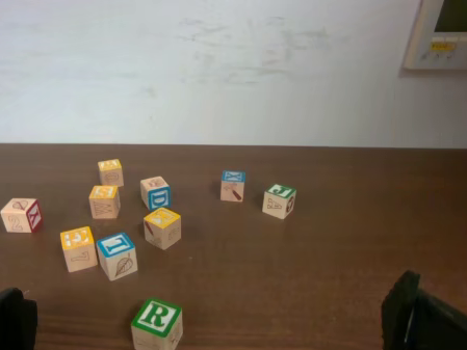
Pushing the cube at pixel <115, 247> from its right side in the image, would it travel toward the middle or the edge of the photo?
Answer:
the edge
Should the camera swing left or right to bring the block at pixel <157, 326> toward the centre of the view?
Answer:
left
